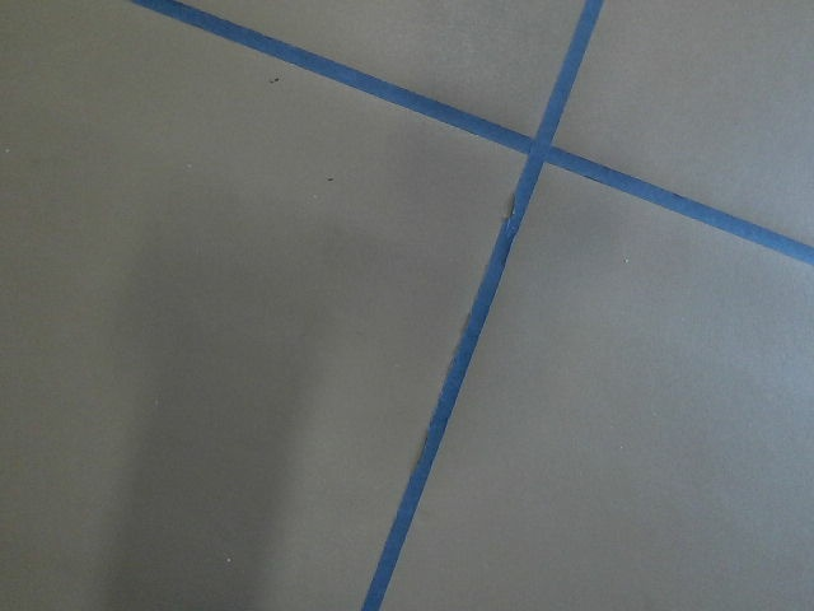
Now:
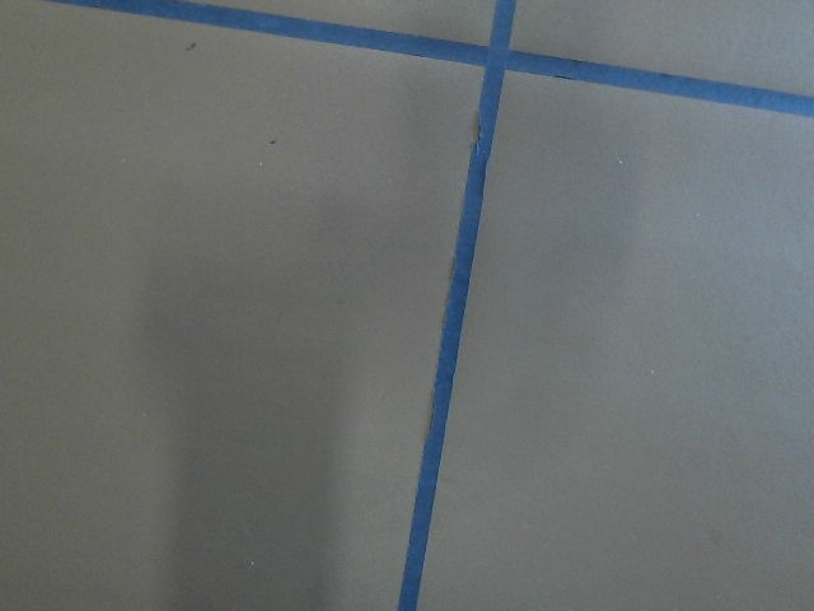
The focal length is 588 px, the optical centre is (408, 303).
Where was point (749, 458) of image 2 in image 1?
[689, 539]
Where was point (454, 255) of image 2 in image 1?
[470, 311]
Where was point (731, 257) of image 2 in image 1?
[704, 361]
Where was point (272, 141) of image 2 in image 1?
[329, 179]
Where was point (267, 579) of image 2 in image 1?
[238, 578]
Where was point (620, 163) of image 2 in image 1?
[626, 261]
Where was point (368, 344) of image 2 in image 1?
[377, 376]
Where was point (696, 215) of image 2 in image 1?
[681, 319]
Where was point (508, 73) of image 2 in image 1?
[546, 164]
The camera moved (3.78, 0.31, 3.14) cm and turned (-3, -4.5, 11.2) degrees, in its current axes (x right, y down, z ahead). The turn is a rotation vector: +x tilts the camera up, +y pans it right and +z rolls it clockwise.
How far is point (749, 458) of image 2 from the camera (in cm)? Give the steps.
Same point in image 1: (689, 539)
Lens distortion: small
Without the rotation = (689, 539) rotated by (3, 4.5, -11.2) degrees = (782, 449)
Shift in x = 782 - 749 = 33 px
Pixels from centre = 782 - 408 = 374 px
Depth = (focal length * move right - pixels from centre * move ahead) / shift = (588 * 3.78 - 374 * 3.14) / 33 = (2222.64 - 1174.36) / 33 = 1048.28 / 33 = 31.8 cm
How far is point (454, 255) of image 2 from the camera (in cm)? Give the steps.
Same point in image 1: (470, 311)
Lens distortion: small
Without the rotation = (470, 311) rotated by (3, 4.5, -11.2) degrees = (514, 263)
Shift in x = 514 - 454 = 60 px
Pixels from centre = 514 - 408 = 106 px
Depth = (focal length * move right - pixels from centre * move ahead) / shift = (588 * 3.78 - 106 * 3.14) / 60 = (2222.64 - 332.84) / 60 = 1889.8 / 60 = 31.5 cm
